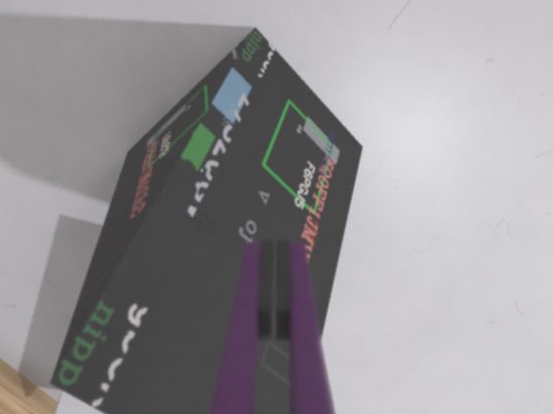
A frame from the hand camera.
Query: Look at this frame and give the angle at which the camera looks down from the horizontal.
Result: roughly 61°
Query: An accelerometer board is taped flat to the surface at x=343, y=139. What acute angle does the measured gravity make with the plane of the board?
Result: roughly 30°
